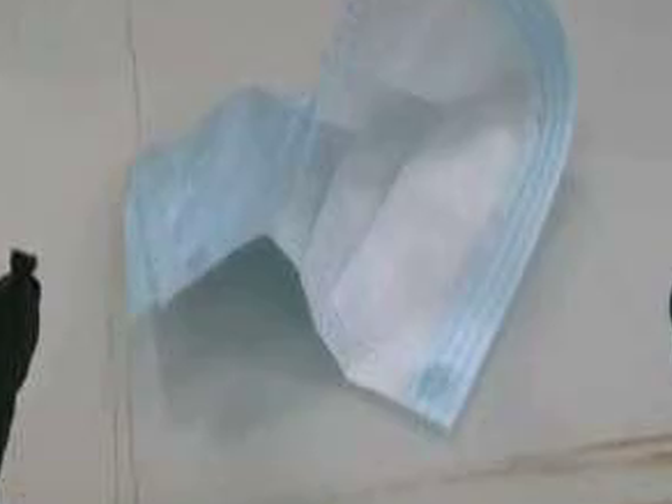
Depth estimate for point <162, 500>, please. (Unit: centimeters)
Approximately 15.5 cm.
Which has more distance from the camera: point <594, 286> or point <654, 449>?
Point <594, 286>.
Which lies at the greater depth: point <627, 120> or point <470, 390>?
Point <627, 120>.
